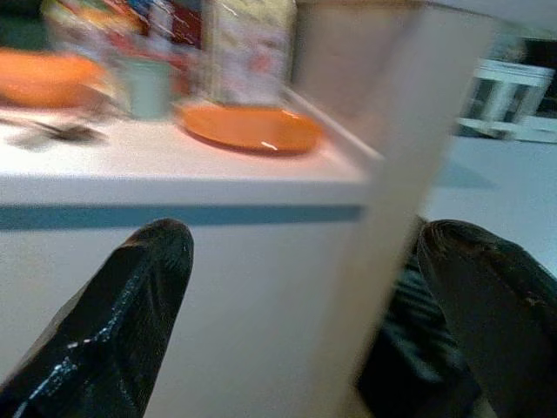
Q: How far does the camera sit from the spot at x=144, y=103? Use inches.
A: 21.2 in
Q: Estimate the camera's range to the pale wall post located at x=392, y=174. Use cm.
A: 45.0 cm
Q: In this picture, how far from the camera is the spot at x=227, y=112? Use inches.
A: 24.1 in
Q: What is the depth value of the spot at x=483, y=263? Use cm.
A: 7.4 cm
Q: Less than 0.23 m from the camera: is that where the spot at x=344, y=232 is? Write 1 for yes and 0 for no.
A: 0
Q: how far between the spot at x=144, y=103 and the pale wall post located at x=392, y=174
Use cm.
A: 38.1 cm
